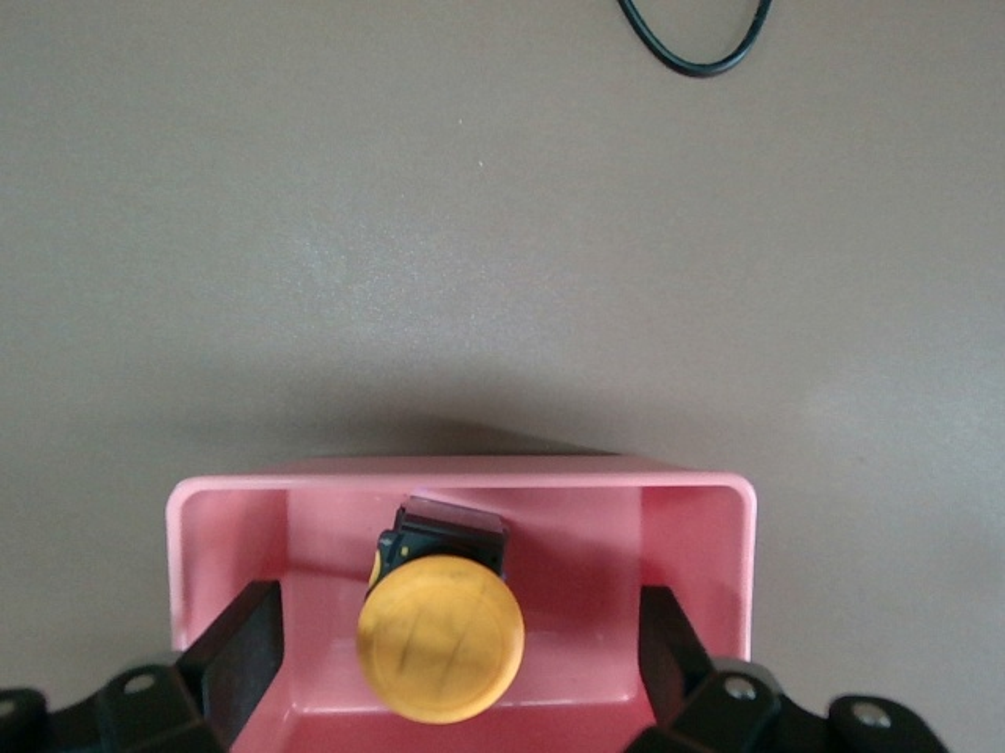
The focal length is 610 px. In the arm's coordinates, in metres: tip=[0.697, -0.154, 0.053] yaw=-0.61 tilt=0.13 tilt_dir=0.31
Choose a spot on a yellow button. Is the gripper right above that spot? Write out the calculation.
Yellow button: pixel (442, 636)
Going straight down, the gripper lands at: (466, 599)
Gap right in the picture ≈ -0.006 m
Gap up in the picture ≈ 0.002 m
Picture right, in the arm's axes = (cos(yaw), sin(yaw)) = (cos(-0.61), sin(-0.61)) = (0.820, -0.573)
Picture up, in the arm's axes = (-sin(yaw), cos(yaw)) = (0.573, 0.820)
Move = gap right × picture right + gap up × picture up = -0.006 × (0.820, -0.573) + 0.002 × (0.573, 0.820) = (-0.004, 0.005) m
Goal = tip + move = (0.697, -0.154) + (-0.004, 0.005) = (0.693, -0.149) m
Distance to move = √((-0.004)² + 0.005²) = 0.006 m
Lined up (within 0.02 m)? 0.006 < 0.02, so yes
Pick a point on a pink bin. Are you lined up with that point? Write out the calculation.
Pink bin: pixel (457, 472)
Going straight down, the gripper lands at: (466, 599)
Gap right in the picture ≈ -0.002 m
Gap up in the picture ≈ 0.033 m
Picture right, in the arm's axes = (cos(yaw), sin(yaw)) = (cos(-0.61), sin(-0.61)) = (0.820, -0.573)
Picture up, in the arm's axes = (-sin(yaw), cos(yaw)) = (0.573, 0.820)
Move = gap right × picture right + gap up × picture up = -0.002 × (0.820, -0.573) + 0.033 × (0.573, 0.820) = (0.017, 0.028) m
Goal = tip + move = (0.697, -0.154) + (0.017, 0.028) = (0.714, -0.126) m
Distance to move = √(0.017² + 0.028²) = 0.033 m
Lined up (within 0.02 m)? 0.033 ≥ 0.02, so no
